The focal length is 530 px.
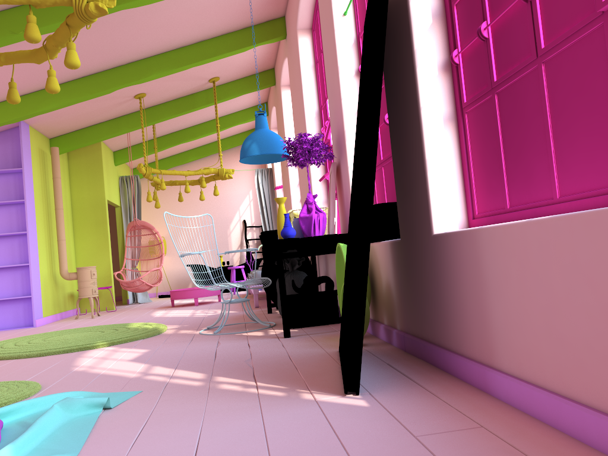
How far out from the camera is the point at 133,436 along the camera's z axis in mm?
2105

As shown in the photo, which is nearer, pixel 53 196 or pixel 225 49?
pixel 225 49

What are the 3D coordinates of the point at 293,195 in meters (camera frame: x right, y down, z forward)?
(-0.19, -0.65, 8.87)

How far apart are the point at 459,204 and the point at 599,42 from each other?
1146 mm

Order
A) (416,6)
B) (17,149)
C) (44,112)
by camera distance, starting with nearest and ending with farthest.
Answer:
(416,6), (44,112), (17,149)

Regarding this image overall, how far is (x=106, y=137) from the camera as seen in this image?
30.0 feet

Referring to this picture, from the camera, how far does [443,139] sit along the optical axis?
278 centimetres

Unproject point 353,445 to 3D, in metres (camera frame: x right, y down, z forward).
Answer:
(0.17, 0.71, 1.78)

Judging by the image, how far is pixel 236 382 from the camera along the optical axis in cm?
288

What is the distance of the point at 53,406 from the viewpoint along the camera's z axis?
2.44 meters

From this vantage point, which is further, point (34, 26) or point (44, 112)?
point (44, 112)

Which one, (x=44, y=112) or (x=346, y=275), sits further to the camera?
(x=44, y=112)

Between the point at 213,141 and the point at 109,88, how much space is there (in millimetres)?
6121

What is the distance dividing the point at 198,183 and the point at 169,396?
23.4 feet

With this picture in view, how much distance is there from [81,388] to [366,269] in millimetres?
1919

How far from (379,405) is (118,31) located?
5.77m

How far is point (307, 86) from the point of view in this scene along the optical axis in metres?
6.63

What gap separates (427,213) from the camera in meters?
2.79

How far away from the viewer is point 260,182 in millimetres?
11740

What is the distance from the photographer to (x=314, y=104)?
261 inches

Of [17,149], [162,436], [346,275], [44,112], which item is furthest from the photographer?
[17,149]

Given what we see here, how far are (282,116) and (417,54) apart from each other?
249 inches

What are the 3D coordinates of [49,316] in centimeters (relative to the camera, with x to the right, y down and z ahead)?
(-397, 129, 821)
